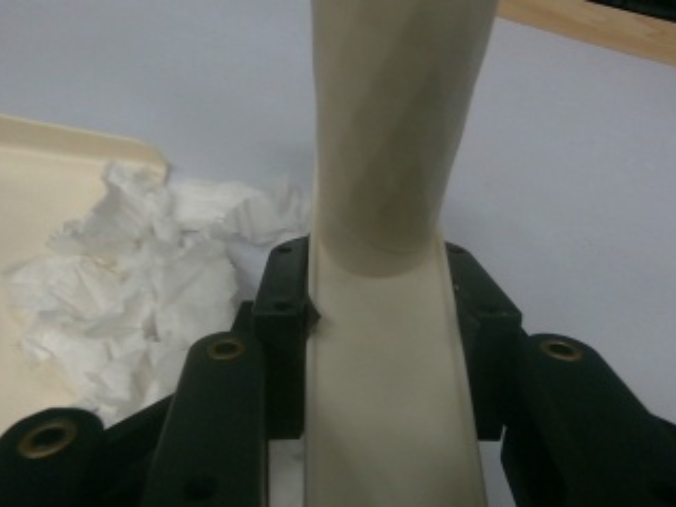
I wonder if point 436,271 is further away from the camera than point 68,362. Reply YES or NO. NO
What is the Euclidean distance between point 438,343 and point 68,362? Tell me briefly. I get 0.139m.
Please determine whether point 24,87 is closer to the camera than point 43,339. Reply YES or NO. NO
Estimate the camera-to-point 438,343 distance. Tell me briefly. 0.080m from the camera.
